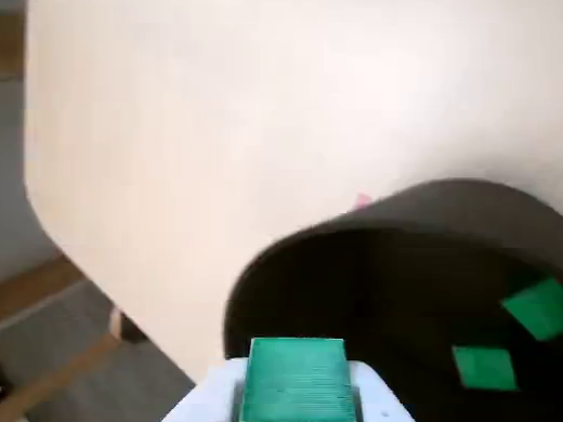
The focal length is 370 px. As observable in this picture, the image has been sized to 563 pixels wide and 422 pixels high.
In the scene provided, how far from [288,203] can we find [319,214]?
2.1 centimetres

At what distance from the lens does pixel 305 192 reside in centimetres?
21.0

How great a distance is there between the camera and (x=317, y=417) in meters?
0.084

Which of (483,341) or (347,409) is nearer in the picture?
(347,409)

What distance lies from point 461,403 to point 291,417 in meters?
0.141

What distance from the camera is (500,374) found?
17.9 cm

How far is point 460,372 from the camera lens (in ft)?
0.620

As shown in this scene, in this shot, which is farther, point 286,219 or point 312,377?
point 286,219

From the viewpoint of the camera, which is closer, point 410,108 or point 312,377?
point 312,377

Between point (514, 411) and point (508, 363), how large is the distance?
0.068 feet

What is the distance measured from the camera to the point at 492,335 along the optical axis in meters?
0.181

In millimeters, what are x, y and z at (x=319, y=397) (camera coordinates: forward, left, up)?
(88, -9, -45)

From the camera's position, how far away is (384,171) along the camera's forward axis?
184mm

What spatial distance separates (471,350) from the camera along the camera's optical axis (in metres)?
0.184

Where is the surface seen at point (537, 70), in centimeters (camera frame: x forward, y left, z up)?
(14.7, -9.1, 5.0)

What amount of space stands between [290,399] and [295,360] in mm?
12

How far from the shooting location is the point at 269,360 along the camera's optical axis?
0.097 metres
